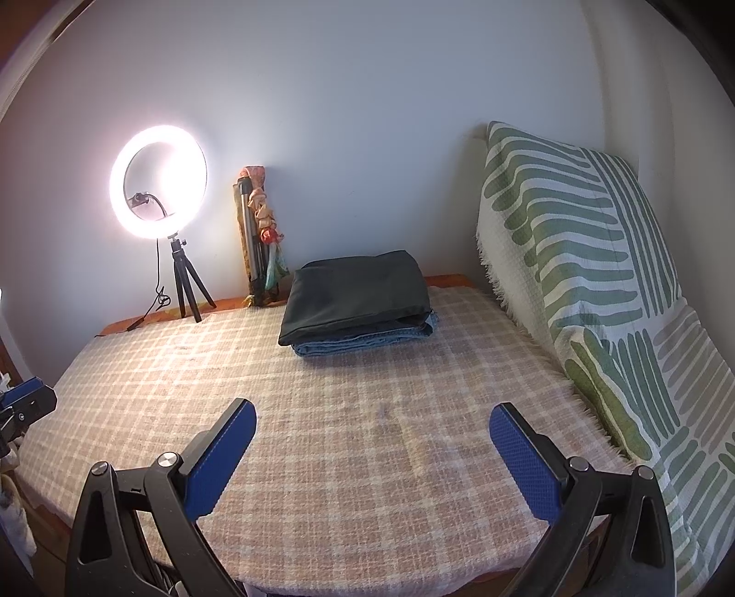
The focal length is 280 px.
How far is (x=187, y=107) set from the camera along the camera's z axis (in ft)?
1.363

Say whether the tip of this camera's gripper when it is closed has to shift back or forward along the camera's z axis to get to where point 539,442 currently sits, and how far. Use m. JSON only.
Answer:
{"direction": "back", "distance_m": 0.058}

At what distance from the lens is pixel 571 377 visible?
0.382m

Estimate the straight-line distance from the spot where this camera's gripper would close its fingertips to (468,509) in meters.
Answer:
0.215

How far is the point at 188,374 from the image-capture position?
43.7 cm

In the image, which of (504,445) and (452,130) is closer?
(504,445)

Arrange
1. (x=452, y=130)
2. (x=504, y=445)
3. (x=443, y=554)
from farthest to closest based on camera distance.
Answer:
(x=452, y=130) > (x=443, y=554) > (x=504, y=445)

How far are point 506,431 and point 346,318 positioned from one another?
1.213 feet

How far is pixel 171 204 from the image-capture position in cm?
49.4

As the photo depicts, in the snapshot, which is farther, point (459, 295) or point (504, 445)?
point (459, 295)

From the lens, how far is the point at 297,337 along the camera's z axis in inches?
17.44

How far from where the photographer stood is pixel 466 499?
0.240 meters

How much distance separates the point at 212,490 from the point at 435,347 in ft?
1.435

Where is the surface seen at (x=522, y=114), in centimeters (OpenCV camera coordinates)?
(40.5, -53.8, 52.5)

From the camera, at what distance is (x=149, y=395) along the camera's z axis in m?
0.384

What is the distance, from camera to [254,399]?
38.7cm

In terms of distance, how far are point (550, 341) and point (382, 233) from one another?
1.474ft

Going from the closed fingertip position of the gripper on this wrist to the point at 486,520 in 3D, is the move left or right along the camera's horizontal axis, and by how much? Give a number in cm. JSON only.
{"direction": "right", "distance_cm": 11.7}

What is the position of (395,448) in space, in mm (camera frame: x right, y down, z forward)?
(30, 157, 309)

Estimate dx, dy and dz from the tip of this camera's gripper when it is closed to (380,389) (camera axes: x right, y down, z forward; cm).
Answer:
(1.3, 6.8, 26.7)

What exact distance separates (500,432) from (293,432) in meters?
0.303

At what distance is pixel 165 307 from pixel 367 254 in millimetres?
592

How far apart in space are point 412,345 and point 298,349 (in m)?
0.194

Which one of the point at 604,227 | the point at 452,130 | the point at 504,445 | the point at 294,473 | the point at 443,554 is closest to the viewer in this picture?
the point at 504,445

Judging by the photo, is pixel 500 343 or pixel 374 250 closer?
pixel 500 343

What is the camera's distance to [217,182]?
53.7 cm

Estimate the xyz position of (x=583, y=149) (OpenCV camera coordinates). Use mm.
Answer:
(603, -472, 522)
